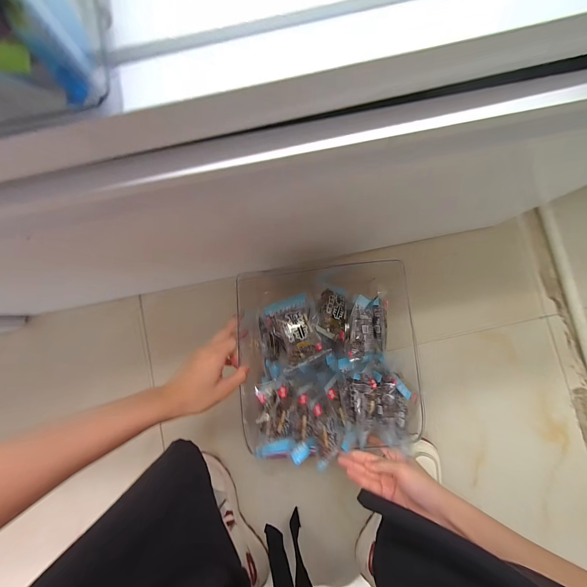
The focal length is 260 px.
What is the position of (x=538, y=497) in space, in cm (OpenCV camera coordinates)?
(44.4, 37.0, 46.7)

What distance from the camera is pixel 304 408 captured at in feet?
1.225

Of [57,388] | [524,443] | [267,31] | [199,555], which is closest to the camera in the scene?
[267,31]

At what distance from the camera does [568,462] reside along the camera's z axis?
18.69 inches

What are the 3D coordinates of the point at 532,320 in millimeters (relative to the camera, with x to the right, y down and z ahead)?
(470, 53, 506)

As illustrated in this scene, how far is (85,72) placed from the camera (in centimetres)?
11.4

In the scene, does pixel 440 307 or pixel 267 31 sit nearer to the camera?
pixel 267 31

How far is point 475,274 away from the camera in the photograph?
1.698 ft

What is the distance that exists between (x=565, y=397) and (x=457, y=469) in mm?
245

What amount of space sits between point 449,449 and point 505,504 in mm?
118

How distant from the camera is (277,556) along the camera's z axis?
13.37 inches

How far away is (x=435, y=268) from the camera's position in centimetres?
53.3

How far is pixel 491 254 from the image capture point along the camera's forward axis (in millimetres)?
510

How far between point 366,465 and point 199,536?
0.767ft

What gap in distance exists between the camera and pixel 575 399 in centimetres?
48.4

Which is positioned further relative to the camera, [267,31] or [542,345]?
[542,345]

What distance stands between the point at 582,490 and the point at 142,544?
0.719 meters

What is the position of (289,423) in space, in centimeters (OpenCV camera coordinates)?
(-0.7, 19.1, 37.3)

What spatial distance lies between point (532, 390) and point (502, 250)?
0.897 feet

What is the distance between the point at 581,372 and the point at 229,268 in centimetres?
74.9

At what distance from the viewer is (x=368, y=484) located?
0.364m

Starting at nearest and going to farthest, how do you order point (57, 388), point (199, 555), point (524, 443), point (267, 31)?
point (267, 31) < point (199, 555) < point (524, 443) < point (57, 388)

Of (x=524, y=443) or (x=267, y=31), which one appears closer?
(x=267, y=31)
